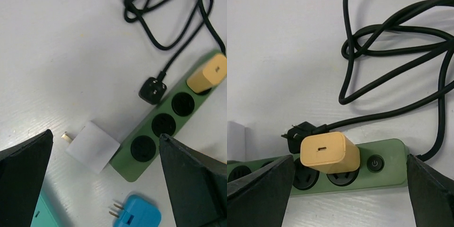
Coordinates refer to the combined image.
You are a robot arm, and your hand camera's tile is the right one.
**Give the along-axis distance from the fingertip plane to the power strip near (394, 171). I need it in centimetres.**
3.0

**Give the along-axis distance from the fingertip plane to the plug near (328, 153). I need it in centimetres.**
2.9

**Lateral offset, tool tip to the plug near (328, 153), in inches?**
left 0.8

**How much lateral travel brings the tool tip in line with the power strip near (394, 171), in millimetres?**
right 41

